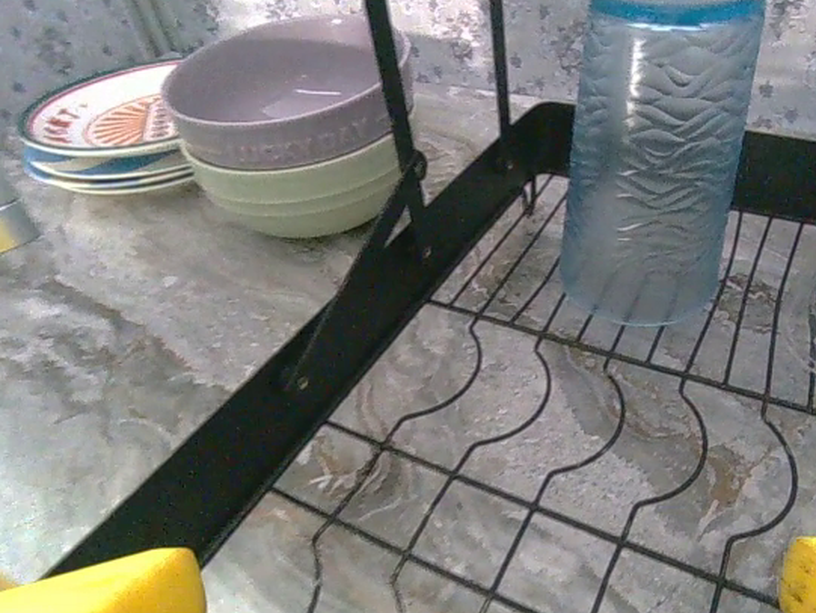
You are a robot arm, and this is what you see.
After mirroring the image left-to-right, is the lavender bowl located at <279, 95> on the left or right side?
Answer: right
Would the lavender bowl located at <279, 95> have to move rightward in the picture to reach its centre?
Answer: yes
